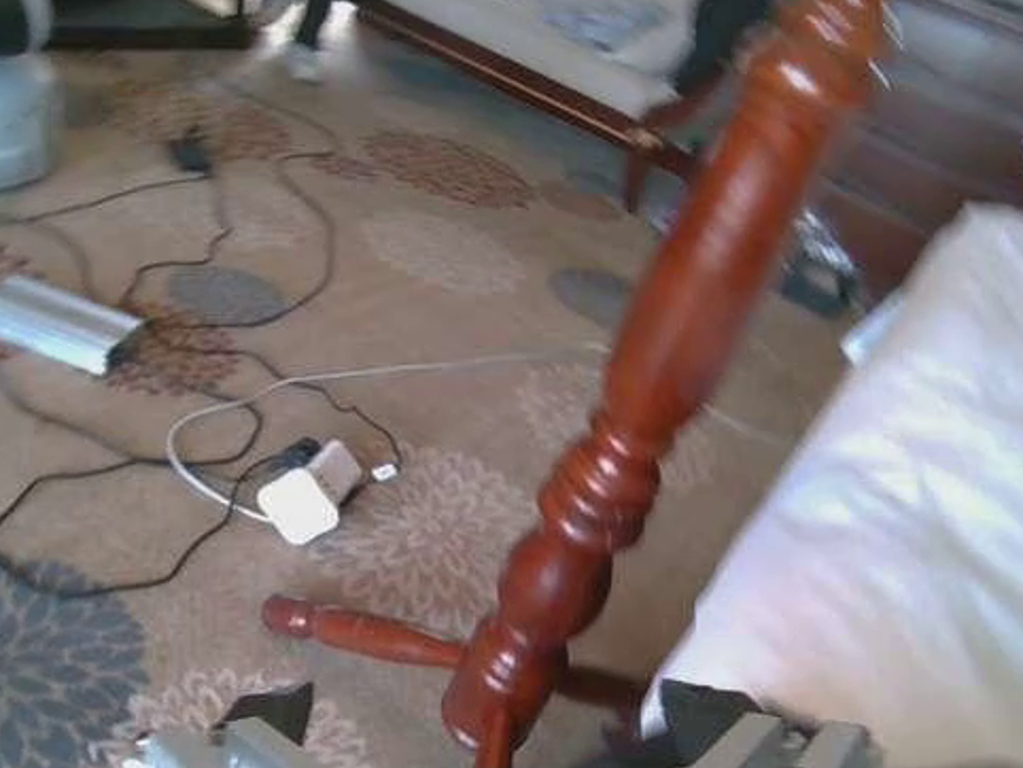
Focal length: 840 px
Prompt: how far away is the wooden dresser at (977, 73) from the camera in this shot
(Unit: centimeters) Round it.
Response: Maybe 248 centimeters.

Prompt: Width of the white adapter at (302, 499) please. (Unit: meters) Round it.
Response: About 0.10 meters across.

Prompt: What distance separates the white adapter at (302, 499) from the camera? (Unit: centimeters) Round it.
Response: That's 120 centimeters.

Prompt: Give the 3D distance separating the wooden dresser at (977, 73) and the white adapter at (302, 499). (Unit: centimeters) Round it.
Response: ~256 centimeters

